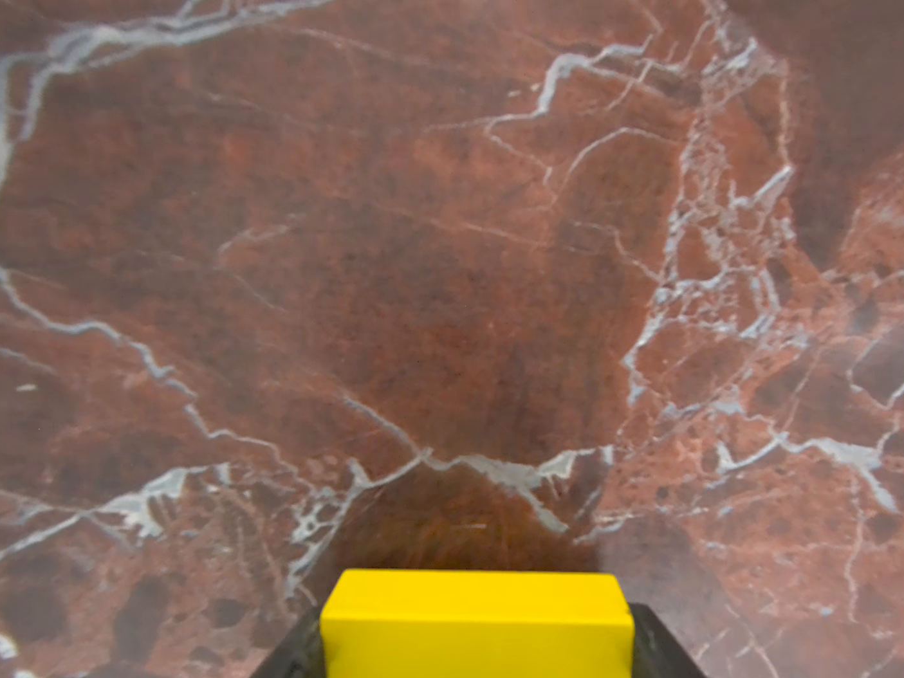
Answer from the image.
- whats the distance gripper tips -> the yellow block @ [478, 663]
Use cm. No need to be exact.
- 1 cm.
